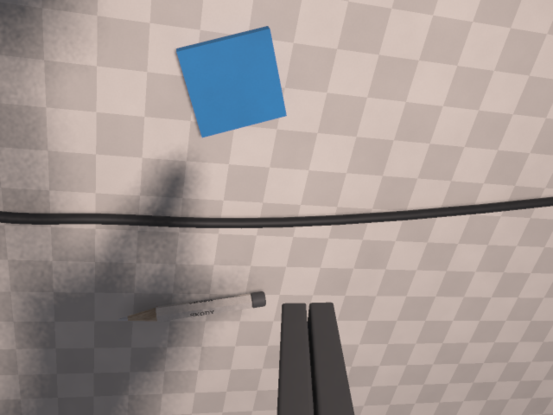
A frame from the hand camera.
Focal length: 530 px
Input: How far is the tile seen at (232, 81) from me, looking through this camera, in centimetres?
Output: 28.7 cm
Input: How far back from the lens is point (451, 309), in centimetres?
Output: 42.8 cm
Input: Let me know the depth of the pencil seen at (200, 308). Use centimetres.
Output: 36.4 cm
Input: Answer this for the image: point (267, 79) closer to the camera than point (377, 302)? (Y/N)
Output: Y
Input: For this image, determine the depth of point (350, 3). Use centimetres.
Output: 28.4 cm
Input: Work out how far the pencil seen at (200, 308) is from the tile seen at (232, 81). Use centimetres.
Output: 16.0 cm
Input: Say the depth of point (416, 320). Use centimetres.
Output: 42.6 cm
